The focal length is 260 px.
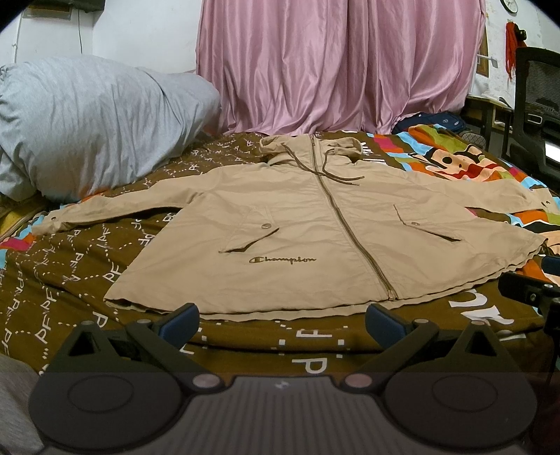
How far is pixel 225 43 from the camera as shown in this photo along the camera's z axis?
1023 millimetres

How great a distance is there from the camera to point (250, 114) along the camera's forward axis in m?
1.21

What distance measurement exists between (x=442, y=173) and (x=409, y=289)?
2.026ft

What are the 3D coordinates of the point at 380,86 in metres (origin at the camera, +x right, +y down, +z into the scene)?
(0.539, -0.867, 1.176)

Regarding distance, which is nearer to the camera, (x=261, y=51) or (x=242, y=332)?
(x=242, y=332)

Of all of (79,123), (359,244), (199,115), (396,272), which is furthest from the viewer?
(199,115)

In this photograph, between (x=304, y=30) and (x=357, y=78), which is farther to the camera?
(x=357, y=78)

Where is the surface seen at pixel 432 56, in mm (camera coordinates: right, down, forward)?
(877, -1095, 1037)

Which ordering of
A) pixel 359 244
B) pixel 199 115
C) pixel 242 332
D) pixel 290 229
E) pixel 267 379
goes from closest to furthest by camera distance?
pixel 267 379, pixel 242 332, pixel 359 244, pixel 290 229, pixel 199 115

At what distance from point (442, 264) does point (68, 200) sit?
2.859 feet

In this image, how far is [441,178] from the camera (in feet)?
1.99

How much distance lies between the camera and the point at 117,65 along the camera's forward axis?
2.003 feet

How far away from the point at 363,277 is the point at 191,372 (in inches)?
9.05

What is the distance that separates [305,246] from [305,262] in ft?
0.11

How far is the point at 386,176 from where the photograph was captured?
1.983 feet

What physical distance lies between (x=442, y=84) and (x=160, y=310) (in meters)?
1.79

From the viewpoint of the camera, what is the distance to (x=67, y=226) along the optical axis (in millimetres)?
415

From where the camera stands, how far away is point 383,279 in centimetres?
25.8

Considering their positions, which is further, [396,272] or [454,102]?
[454,102]

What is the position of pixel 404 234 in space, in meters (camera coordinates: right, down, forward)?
(0.179, -0.012, 0.355)

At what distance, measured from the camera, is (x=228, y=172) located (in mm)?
615

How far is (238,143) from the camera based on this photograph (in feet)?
3.03

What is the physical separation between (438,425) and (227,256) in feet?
0.95
